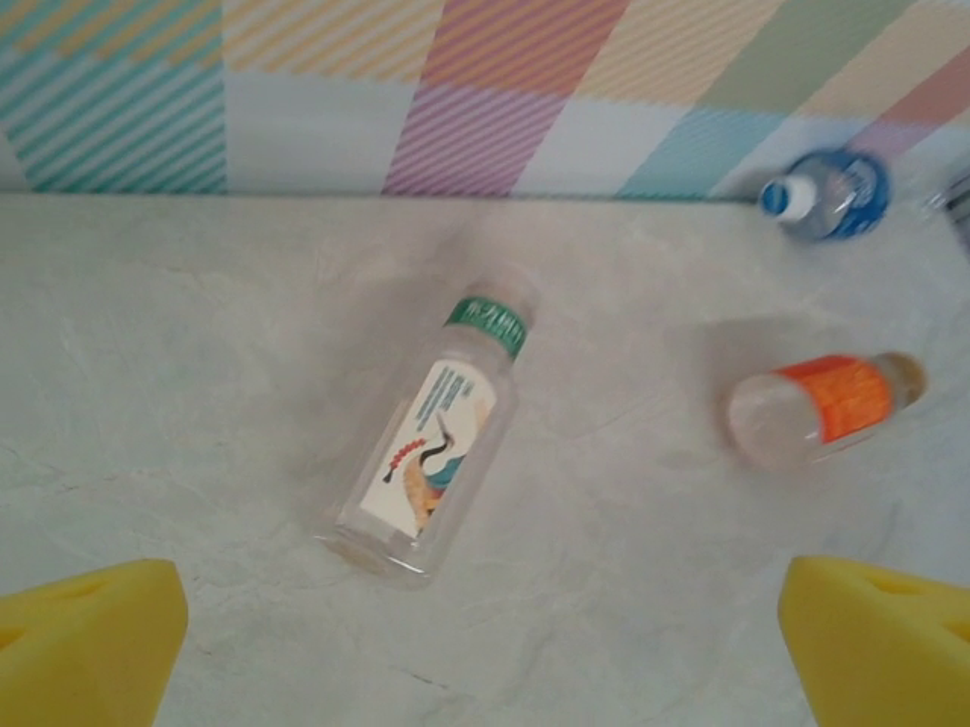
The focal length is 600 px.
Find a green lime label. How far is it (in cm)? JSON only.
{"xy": [482, 314], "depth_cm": 29.2}
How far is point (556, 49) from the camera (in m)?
0.288
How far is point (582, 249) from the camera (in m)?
0.390
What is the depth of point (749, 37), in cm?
31.4
